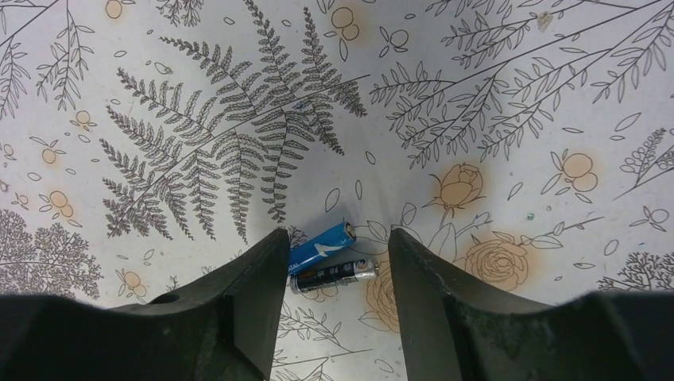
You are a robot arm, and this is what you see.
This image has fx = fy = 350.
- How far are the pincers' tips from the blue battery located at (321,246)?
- 1.1 centimetres
